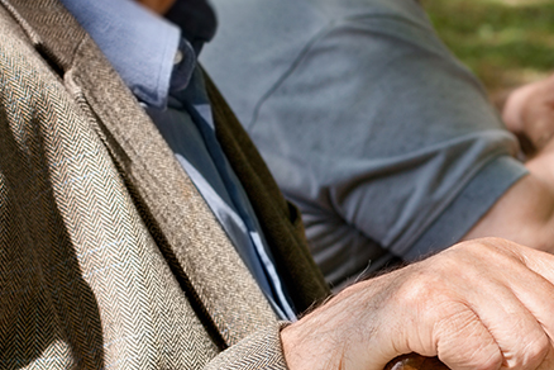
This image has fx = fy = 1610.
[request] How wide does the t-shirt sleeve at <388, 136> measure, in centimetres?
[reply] 16.9 cm
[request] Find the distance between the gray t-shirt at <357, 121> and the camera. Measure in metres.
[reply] 1.108 m from the camera.
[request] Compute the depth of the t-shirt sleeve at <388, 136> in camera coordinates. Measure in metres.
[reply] Close to 1.099 m.
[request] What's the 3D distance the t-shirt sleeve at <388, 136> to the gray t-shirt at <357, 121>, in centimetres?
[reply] I get 2.6 cm.
